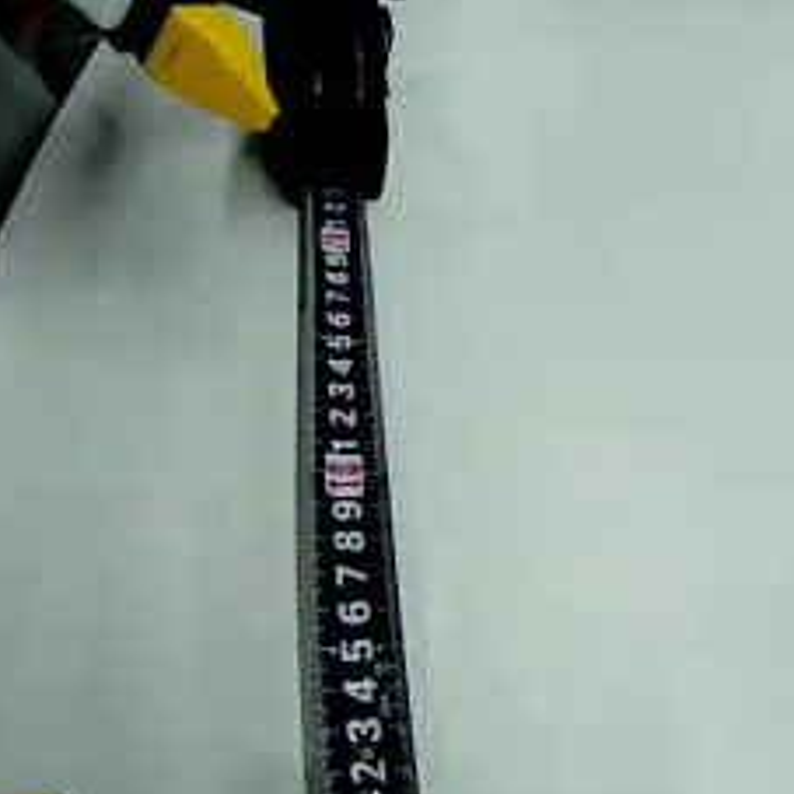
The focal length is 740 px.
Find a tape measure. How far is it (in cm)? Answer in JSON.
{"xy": [362, 785], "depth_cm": 15.1}
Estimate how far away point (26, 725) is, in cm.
17.2
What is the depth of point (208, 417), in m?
0.23
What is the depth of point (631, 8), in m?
0.39
